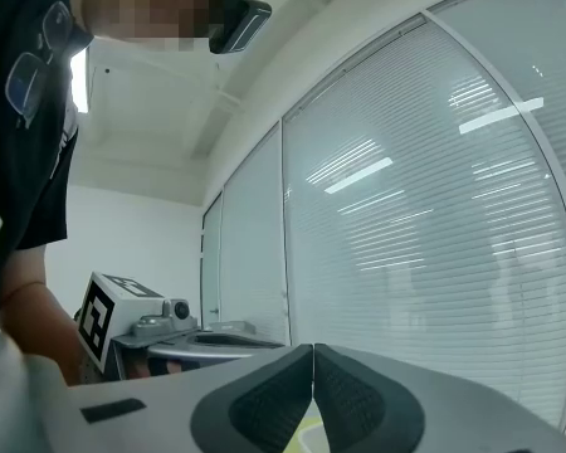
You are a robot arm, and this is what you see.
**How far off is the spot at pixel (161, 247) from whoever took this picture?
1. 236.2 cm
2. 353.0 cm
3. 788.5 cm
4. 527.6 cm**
1

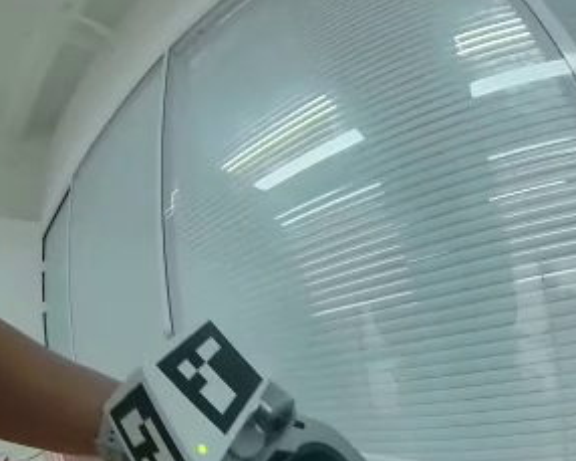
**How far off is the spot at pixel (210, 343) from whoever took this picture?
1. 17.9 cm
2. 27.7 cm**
1

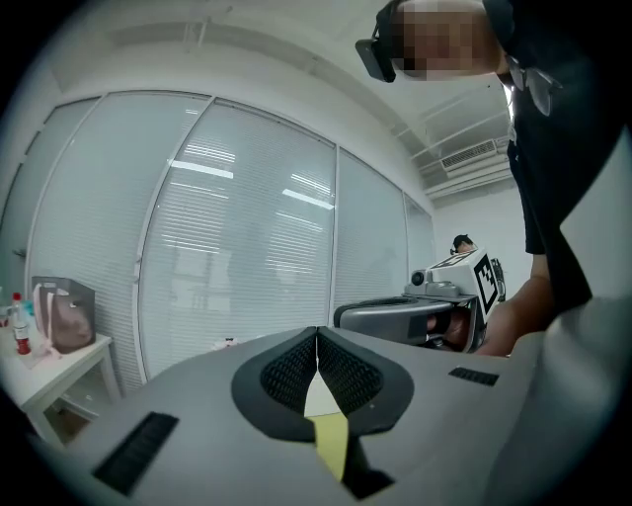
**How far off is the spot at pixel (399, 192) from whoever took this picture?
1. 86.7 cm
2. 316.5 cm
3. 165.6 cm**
3

